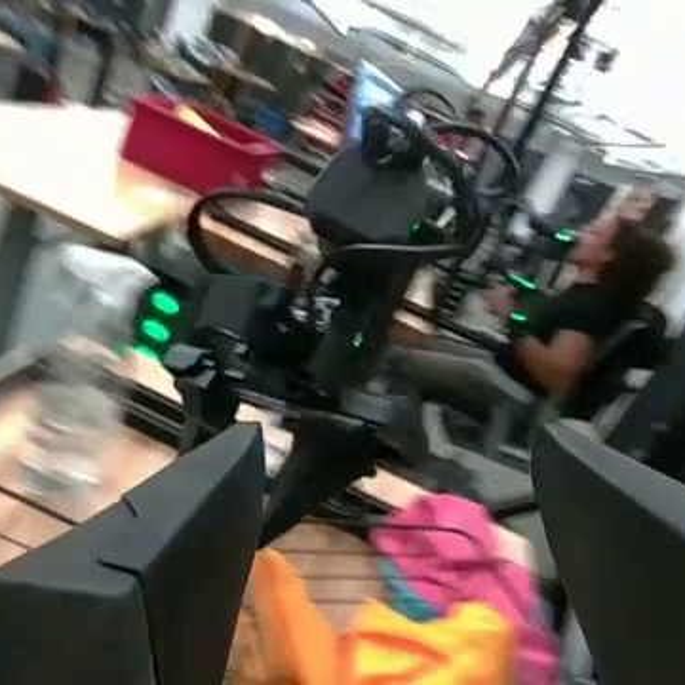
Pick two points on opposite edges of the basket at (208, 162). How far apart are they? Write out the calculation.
True size ≈ 47.4 cm
Opposite edges: (131, 117), (261, 177)
Size in pixels = sqrt((261 - 131)^2 + (177 - 117)^2) = 143 px
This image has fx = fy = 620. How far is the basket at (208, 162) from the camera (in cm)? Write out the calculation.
Depth = focal length * true size / size in pixels = 620 * 47.4 / 143 = 205.5 cm
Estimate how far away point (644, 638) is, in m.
0.074
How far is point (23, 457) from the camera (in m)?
0.647
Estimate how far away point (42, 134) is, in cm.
196.8
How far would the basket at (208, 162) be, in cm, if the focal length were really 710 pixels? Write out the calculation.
Depth = focal length * true size / size in pixels = 710 * 47.4 / 143 = 235.3 cm
